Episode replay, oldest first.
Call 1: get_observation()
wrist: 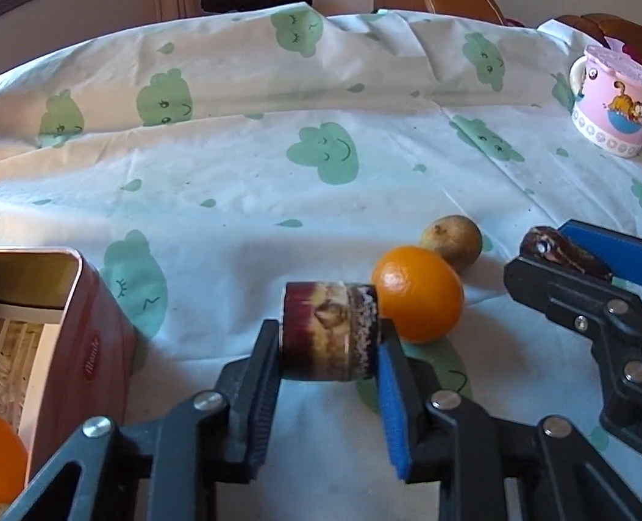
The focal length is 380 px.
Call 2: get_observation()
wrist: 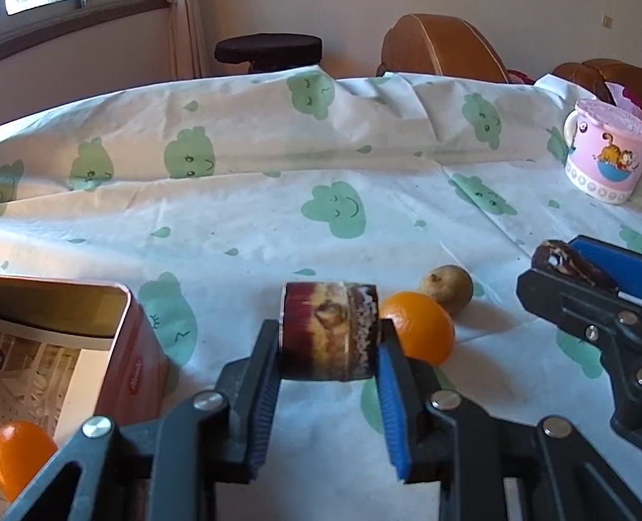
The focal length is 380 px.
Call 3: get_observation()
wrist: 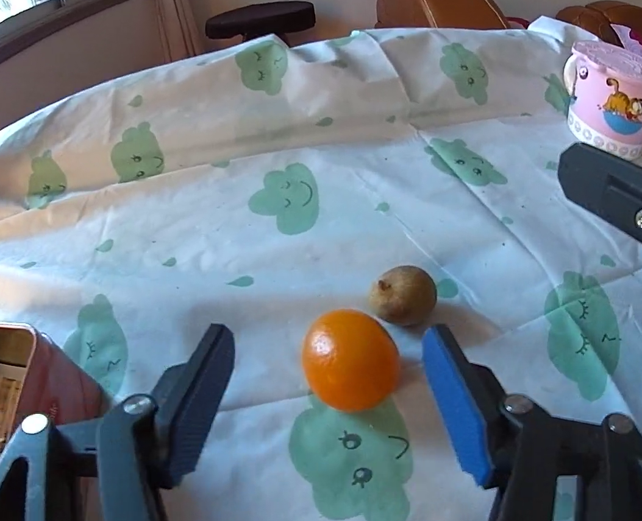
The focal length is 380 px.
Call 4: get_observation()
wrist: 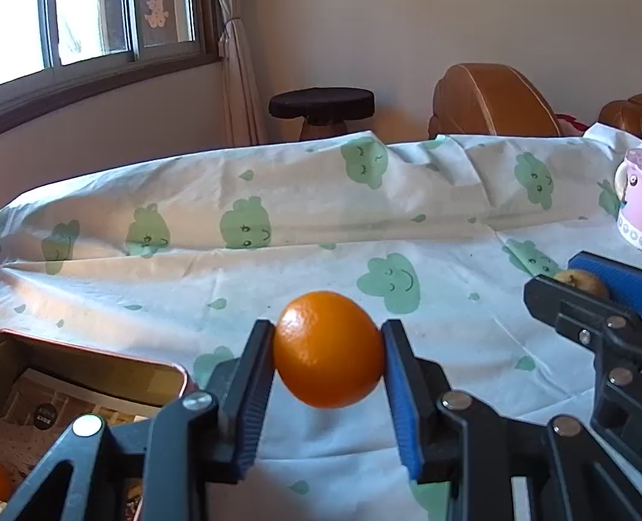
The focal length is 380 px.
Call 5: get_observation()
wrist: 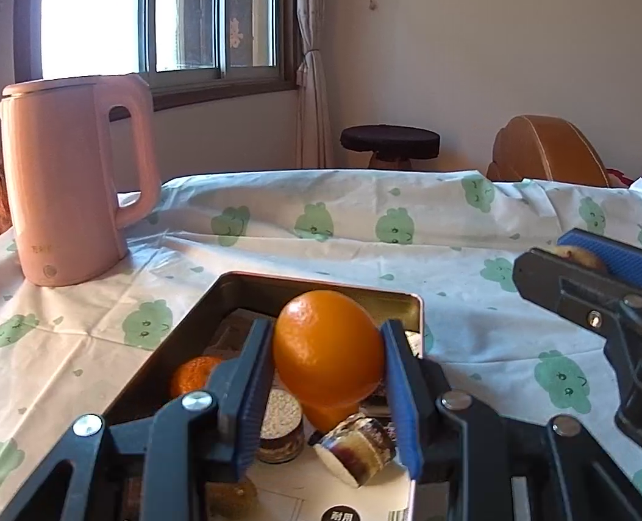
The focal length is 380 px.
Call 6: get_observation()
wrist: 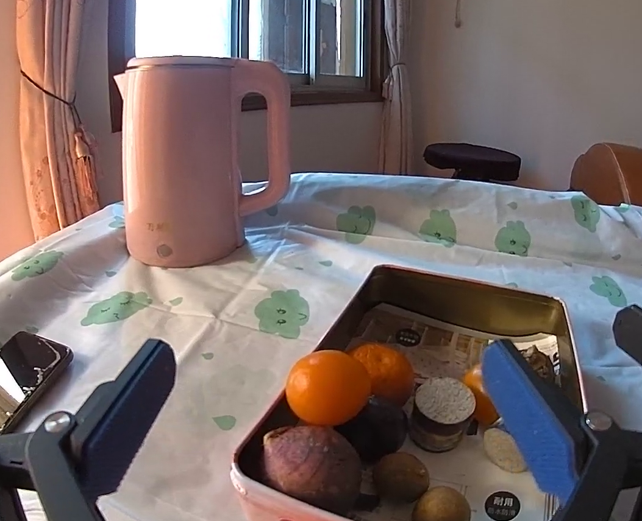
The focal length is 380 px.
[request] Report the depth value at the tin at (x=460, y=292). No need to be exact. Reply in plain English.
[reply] I'd estimate 26 cm.
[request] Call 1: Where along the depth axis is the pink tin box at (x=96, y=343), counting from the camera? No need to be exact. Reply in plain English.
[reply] 11 cm, roughly.
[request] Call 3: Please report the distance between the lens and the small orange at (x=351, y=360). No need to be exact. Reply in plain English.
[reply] Somewhere near 12 cm.
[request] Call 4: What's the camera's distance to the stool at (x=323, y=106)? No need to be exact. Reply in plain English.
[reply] Roughly 181 cm.
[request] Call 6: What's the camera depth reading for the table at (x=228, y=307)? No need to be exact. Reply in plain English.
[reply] The depth is 30 cm.
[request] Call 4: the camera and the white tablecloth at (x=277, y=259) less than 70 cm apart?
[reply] yes
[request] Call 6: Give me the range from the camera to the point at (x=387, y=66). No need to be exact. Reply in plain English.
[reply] Maybe 214 cm.
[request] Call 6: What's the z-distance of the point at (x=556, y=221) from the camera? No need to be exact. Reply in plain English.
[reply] Roughly 39 cm.
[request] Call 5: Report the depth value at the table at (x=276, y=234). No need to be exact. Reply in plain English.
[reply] 41 cm or so.
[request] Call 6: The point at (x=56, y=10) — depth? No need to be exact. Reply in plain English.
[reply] The camera is 55 cm from the point at (x=56, y=10).
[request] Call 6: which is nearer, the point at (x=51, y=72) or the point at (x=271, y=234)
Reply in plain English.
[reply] It looks like the point at (x=271, y=234) is nearer.
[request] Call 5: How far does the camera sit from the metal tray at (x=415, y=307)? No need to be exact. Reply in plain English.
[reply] The camera is 25 cm from the metal tray at (x=415, y=307).
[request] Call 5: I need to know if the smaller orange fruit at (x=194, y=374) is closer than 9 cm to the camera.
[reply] no
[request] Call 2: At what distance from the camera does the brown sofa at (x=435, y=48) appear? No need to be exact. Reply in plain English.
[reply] I'd estimate 108 cm.
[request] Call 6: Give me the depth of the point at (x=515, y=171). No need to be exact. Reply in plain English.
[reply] Around 187 cm.
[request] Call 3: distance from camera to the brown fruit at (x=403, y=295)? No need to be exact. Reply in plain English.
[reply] Estimated at 15 cm.
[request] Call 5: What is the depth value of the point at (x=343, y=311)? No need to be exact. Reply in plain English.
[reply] Roughly 11 cm.
